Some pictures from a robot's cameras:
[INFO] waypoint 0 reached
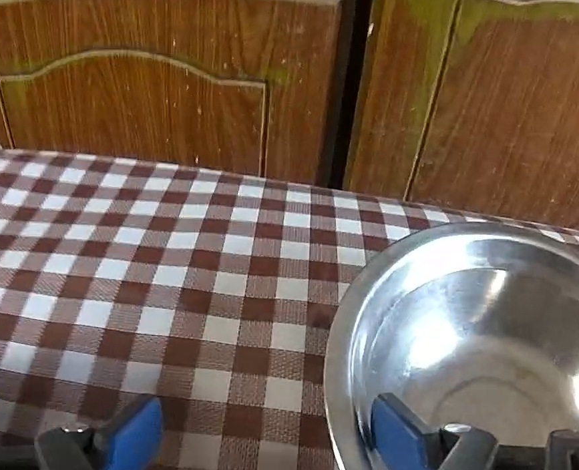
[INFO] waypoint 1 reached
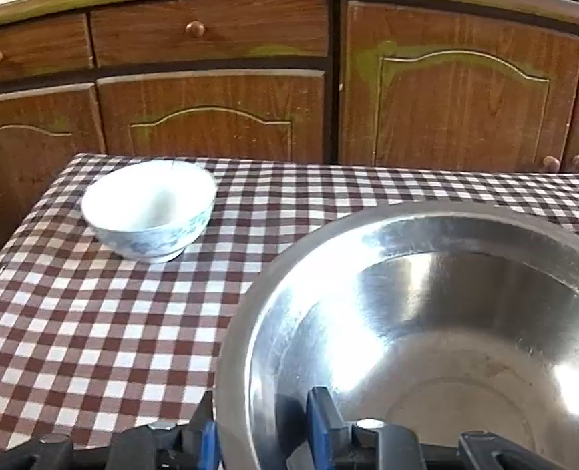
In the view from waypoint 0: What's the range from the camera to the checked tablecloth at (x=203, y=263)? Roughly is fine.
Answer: I'd say 25 centimetres.
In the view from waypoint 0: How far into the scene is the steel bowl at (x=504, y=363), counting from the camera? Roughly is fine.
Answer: About 22 centimetres from the camera.
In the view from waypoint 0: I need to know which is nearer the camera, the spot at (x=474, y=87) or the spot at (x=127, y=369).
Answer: The spot at (x=127, y=369).
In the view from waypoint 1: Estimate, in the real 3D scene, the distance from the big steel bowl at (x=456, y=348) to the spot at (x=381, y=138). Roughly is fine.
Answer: Estimated: 61 centimetres.
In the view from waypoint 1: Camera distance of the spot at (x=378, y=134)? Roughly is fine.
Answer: Depth: 75 centimetres.
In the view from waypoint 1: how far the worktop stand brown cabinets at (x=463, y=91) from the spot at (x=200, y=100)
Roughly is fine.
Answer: Straight line: 40 centimetres.
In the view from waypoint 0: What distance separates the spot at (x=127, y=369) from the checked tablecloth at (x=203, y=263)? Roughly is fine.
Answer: Approximately 7 centimetres.
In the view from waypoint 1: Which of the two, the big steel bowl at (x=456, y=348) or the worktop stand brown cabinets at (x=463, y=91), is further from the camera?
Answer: It's the worktop stand brown cabinets.
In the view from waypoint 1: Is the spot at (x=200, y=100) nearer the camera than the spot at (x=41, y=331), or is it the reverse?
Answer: The spot at (x=41, y=331) is closest.
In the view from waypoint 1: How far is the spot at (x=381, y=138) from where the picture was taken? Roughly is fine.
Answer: I'd say 75 centimetres.
